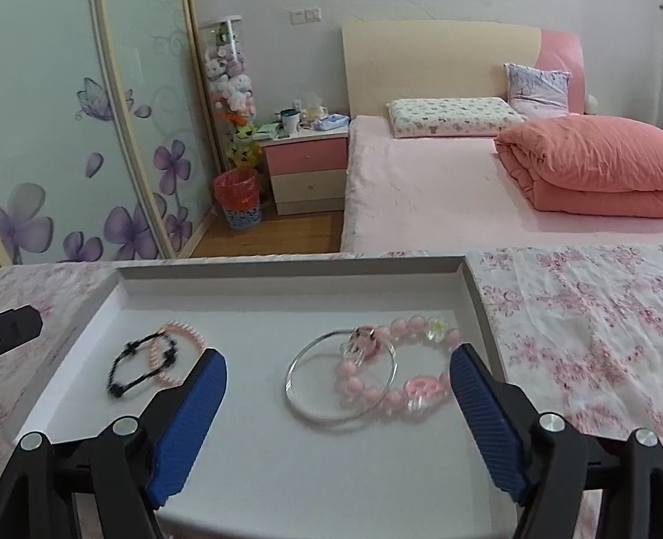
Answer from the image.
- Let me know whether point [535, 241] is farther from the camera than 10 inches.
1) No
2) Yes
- 2
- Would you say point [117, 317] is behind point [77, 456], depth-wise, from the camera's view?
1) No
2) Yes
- 2
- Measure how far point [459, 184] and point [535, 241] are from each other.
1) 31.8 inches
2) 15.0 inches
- 2
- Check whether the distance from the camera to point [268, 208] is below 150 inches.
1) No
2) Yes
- 2
